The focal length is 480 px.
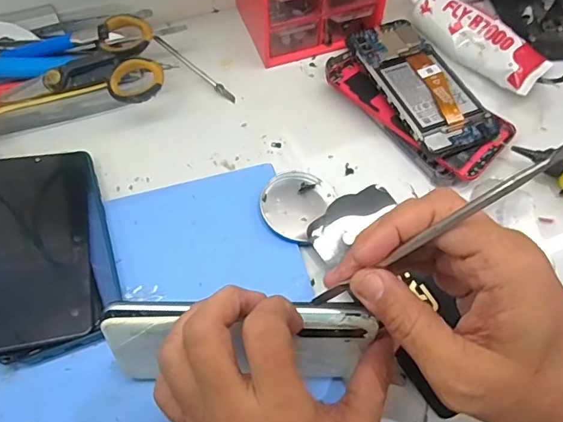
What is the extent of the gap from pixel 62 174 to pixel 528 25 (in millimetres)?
473

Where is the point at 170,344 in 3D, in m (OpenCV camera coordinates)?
(-0.055, 0.066, 0.241)

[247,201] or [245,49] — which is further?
[245,49]

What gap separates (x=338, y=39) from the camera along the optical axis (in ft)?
1.597

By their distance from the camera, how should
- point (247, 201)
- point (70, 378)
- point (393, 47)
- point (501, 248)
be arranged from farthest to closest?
1. point (393, 47)
2. point (247, 201)
3. point (70, 378)
4. point (501, 248)

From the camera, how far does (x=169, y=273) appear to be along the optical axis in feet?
1.201

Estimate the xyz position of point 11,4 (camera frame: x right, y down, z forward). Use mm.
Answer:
(-247, -189, 438)

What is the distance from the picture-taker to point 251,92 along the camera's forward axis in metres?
0.458

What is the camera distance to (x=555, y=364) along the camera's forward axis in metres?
0.205

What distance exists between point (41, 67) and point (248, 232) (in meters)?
0.235

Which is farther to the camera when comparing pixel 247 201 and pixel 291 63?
pixel 291 63

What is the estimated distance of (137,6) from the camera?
48.8 cm

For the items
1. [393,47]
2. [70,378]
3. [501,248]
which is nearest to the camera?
[501,248]

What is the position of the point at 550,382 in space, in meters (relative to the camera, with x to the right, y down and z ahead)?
(0.115, 0.073, 0.206)

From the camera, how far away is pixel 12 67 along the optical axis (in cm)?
42.3

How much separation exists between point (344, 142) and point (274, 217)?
0.343 ft

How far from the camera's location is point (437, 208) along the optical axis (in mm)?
221

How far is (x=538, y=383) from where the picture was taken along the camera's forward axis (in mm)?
206

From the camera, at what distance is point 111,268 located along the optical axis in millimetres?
361

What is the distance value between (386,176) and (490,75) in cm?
15.5

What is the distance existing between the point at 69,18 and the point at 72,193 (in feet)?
0.645

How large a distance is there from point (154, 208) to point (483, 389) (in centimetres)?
27.8

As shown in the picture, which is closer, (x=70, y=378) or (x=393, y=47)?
(x=70, y=378)
